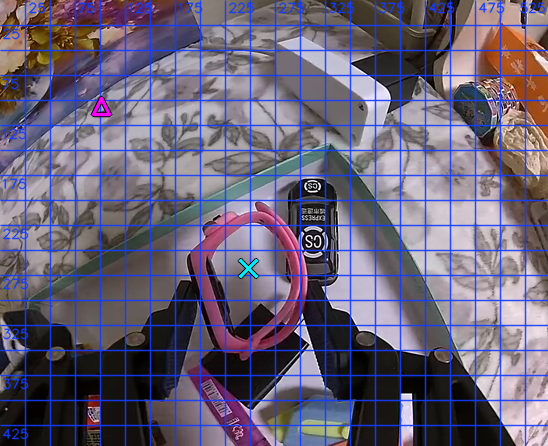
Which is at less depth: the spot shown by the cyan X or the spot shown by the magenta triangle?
Looks like the spot shown by the cyan X.

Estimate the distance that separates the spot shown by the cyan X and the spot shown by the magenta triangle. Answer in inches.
Best guess: 11.5in.

